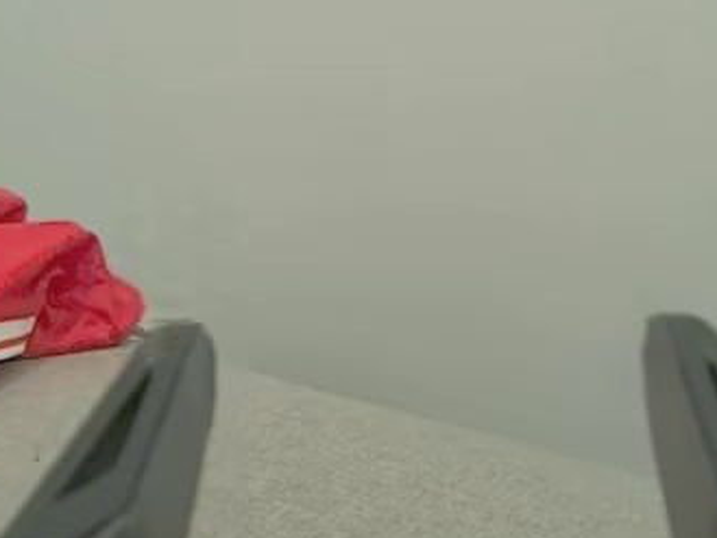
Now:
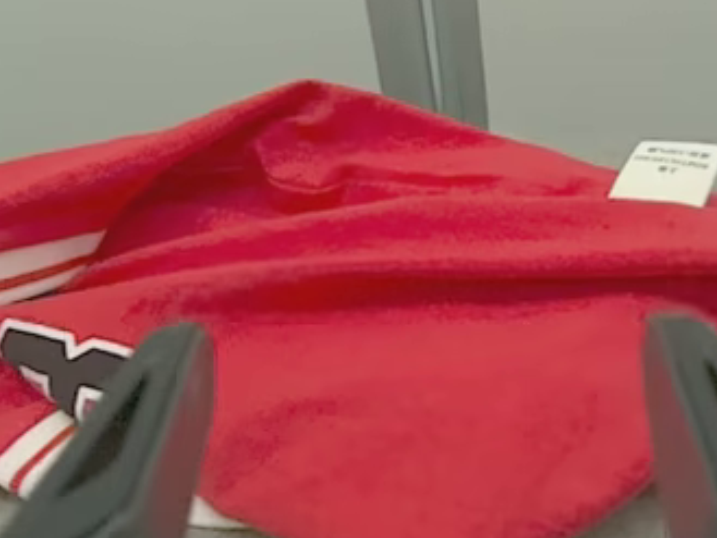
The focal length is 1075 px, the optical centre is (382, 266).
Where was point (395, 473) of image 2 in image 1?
out of view
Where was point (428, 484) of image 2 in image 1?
out of view
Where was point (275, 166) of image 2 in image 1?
out of view
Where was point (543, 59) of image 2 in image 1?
out of view
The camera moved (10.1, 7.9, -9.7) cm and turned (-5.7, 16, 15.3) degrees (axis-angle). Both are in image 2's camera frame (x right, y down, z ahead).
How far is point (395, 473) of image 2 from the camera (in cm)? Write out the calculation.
Same point in image 1: out of view, so can't triangulate
Depth ≈ 23.4 cm
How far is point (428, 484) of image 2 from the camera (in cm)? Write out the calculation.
Same point in image 1: out of view, so can't triangulate
Depth ≈ 23.1 cm
